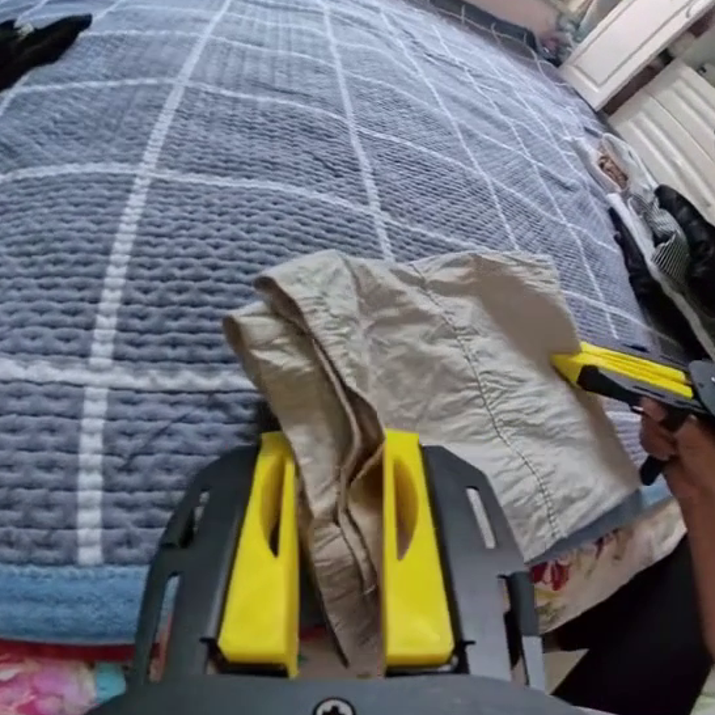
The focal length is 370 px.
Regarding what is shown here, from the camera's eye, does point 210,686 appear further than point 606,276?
No

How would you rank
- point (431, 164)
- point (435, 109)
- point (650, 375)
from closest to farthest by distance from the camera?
1. point (650, 375)
2. point (431, 164)
3. point (435, 109)

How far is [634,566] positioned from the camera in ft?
0.944

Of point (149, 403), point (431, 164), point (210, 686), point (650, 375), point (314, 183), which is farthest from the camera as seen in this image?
point (431, 164)

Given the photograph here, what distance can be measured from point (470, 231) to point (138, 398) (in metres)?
0.320

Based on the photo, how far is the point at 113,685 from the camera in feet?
0.304

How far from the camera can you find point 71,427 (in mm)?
130

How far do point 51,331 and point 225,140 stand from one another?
202 mm

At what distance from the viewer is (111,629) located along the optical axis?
3.86 inches

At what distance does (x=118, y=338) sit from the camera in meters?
0.159

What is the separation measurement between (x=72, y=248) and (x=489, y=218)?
0.376 meters

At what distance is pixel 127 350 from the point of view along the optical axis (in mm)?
159

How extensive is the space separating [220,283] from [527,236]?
36.6 centimetres

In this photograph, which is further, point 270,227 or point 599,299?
point 599,299

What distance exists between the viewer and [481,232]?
355 mm

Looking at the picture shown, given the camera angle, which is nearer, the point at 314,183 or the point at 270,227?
the point at 270,227

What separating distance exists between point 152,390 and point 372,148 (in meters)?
0.317

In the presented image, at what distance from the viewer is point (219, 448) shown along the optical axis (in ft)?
0.514

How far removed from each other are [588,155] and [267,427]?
1.000 meters

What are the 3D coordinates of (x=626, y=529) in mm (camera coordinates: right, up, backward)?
(276, -157, -286)

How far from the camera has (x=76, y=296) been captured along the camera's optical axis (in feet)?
0.518

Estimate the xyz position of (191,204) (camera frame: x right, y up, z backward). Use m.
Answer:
(-0.104, 0.102, -0.217)

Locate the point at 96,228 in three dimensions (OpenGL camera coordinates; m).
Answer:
(-0.149, 0.082, -0.179)
